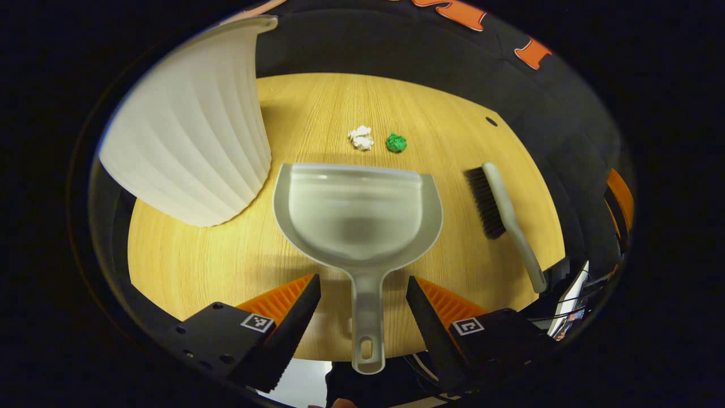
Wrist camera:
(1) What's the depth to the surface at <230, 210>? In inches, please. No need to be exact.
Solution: 7 in
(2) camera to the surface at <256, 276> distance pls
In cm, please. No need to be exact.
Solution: 18 cm
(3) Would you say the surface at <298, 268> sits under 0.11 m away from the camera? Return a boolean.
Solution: false
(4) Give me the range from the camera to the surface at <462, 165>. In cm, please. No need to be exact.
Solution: 32 cm
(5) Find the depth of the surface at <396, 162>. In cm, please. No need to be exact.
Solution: 29 cm
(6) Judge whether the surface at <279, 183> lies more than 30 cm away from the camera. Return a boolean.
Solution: false
